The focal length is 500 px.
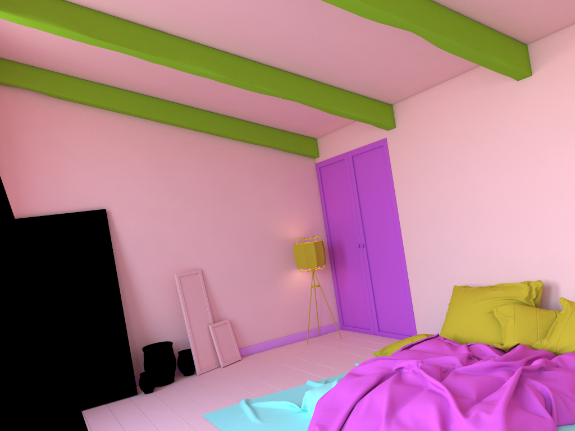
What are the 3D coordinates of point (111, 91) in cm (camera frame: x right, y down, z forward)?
(-218, -161, 617)

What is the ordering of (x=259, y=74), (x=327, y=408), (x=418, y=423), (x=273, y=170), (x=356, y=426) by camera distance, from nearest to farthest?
(x=418, y=423) < (x=356, y=426) < (x=327, y=408) < (x=259, y=74) < (x=273, y=170)

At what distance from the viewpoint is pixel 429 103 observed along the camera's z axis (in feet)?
18.2

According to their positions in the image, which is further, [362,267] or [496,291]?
[362,267]

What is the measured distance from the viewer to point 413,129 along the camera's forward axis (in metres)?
5.80

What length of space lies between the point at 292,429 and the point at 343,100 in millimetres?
3552

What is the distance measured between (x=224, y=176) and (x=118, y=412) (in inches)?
129

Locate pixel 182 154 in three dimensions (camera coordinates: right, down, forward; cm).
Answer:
(-141, -89, 667)

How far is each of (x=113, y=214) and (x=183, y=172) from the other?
1.07 m

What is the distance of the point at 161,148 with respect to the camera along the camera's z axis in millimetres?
6548

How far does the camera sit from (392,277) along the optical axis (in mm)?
6458

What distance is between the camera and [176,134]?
6.66m

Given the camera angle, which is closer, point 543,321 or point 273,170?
point 543,321

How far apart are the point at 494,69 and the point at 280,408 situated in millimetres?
3598

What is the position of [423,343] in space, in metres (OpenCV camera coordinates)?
(1.23, 1.11, 4.52)

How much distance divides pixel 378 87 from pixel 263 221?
2.57m

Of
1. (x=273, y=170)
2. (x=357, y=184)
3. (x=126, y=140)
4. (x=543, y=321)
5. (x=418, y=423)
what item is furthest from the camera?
(x=273, y=170)

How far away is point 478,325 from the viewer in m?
4.56

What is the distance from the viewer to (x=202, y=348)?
632 cm

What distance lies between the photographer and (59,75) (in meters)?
5.90

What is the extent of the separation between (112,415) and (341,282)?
3.68 metres

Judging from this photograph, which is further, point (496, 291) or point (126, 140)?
point (126, 140)

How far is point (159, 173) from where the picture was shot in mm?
6503
